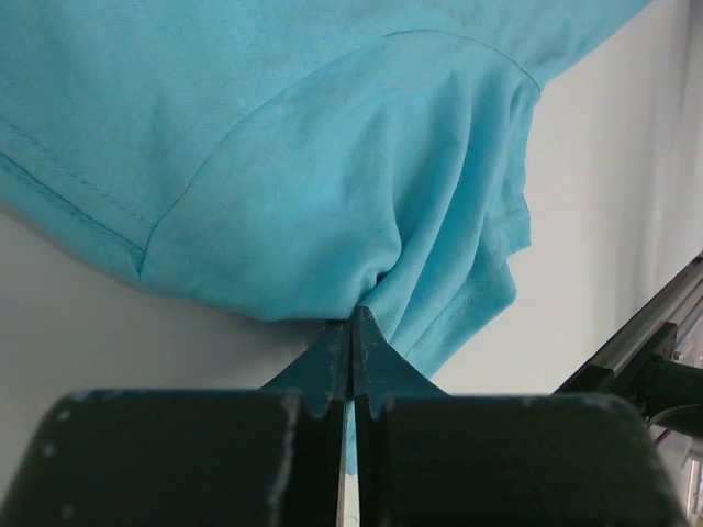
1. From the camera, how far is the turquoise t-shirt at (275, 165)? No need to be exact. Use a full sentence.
The turquoise t-shirt at (275, 165) appears at a camera distance of 12 cm.
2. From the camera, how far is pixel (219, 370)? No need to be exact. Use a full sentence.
Pixel (219, 370) appears at a camera distance of 12 cm.
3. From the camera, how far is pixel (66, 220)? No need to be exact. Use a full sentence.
Pixel (66, 220) appears at a camera distance of 9 cm.
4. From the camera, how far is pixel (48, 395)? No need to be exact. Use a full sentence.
Pixel (48, 395) appears at a camera distance of 10 cm.
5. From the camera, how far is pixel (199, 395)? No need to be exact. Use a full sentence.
Pixel (199, 395) appears at a camera distance of 4 cm.
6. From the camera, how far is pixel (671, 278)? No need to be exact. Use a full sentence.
Pixel (671, 278) appears at a camera distance of 46 cm.
